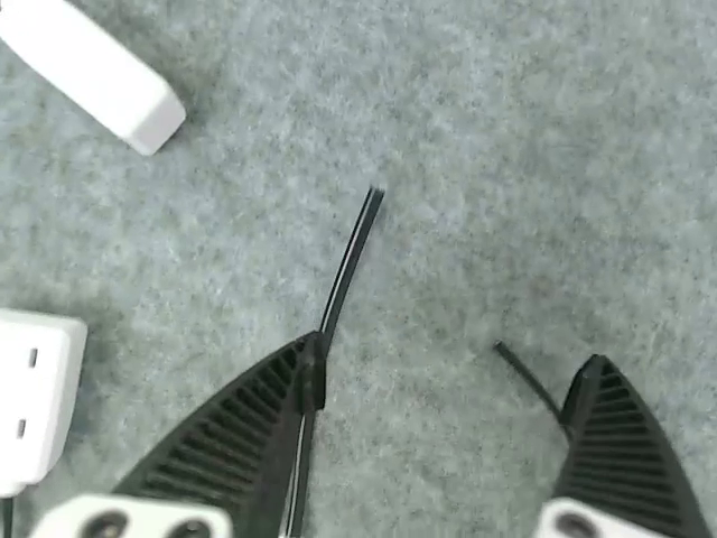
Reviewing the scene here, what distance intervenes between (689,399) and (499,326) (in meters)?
0.092

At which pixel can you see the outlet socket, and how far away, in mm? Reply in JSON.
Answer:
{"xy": [28, 392], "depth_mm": 155}

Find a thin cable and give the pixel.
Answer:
[356,249]

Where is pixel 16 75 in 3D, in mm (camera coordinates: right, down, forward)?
(-117, -64, 166)

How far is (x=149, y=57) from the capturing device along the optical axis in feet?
0.570

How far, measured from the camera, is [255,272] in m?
0.180

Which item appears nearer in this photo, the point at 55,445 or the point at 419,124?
the point at 55,445

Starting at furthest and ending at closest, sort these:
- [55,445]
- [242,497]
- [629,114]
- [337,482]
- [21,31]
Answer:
1. [629,114]
2. [337,482]
3. [55,445]
4. [21,31]
5. [242,497]

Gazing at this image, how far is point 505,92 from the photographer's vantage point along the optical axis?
19.8 cm

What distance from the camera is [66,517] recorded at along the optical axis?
7.0cm

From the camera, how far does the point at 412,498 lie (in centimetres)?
19.2

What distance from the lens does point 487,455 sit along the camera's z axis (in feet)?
0.648

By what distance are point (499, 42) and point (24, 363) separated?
200 millimetres

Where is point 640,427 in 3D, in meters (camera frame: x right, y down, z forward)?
(0.051, 0.030, 0.095)

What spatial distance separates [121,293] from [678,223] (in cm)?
21.8

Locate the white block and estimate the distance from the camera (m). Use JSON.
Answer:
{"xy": [95, 73], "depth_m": 0.144}

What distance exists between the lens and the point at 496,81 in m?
0.197

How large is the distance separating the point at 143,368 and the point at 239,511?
0.370 ft

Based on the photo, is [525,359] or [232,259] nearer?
[232,259]

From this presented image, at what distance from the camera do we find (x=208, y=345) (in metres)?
0.178
